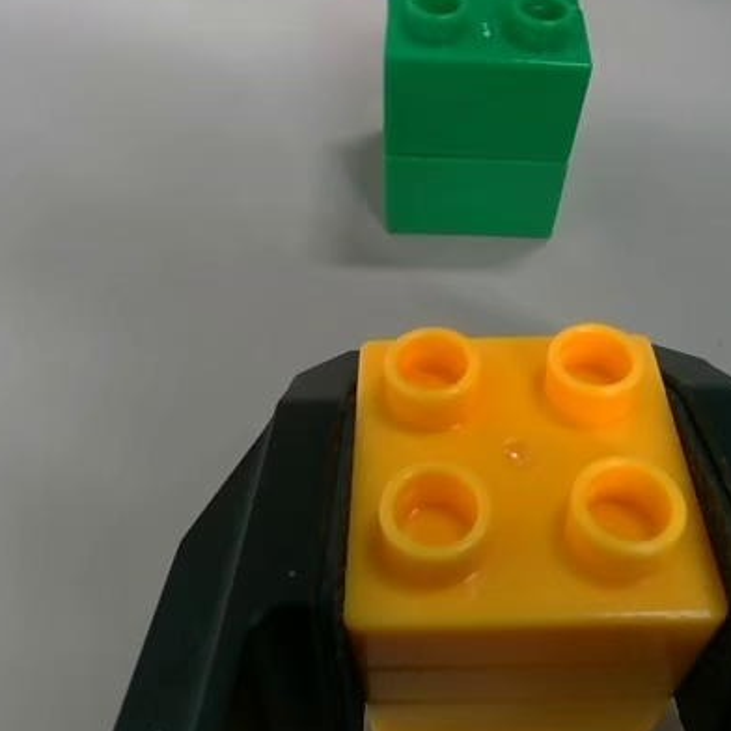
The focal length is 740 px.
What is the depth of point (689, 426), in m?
0.075
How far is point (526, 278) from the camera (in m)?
0.128
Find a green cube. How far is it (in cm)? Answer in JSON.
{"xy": [487, 43], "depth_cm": 11.1}
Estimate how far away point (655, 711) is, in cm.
7.5
